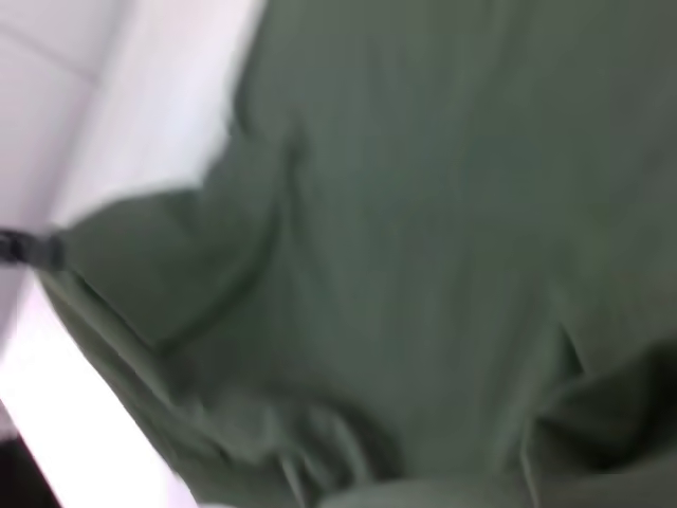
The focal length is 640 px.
Find the distance between the spot at (454, 40) and the camera. Roughly is fine.
About 40cm.
how much behind the spot at (629, 268) is the spot at (328, 369)
Roughly is fine.
About 11cm.
the depth at the spot at (657, 105)? Roughly is fine.
About 30cm.
Depth estimate for the spot at (501, 171), please. Roughly is fine.
About 35cm.
